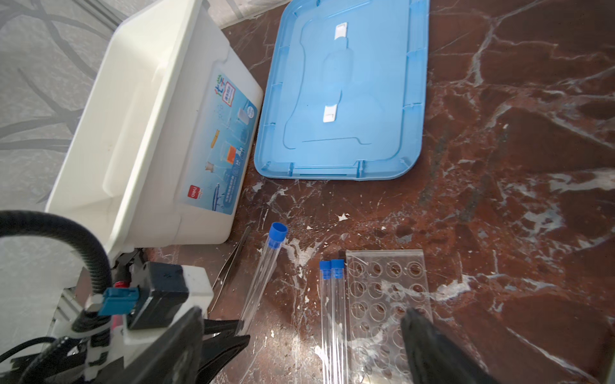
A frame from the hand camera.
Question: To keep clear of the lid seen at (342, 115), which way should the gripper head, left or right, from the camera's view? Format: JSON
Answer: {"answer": "left"}

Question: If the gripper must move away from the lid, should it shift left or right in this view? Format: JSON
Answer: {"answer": "left"}

